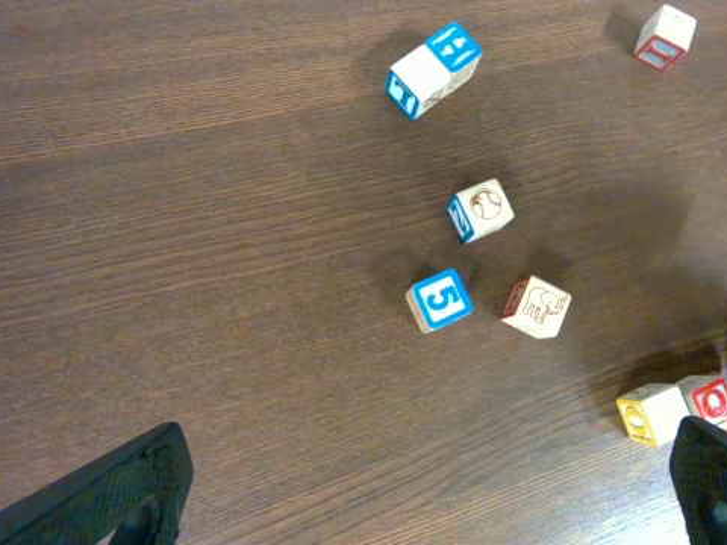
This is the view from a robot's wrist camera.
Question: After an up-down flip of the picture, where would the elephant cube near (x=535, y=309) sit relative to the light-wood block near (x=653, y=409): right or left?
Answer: left

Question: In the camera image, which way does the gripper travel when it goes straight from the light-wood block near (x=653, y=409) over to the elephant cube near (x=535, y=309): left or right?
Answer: left

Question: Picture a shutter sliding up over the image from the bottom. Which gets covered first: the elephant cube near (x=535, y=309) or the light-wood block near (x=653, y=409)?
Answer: the light-wood block

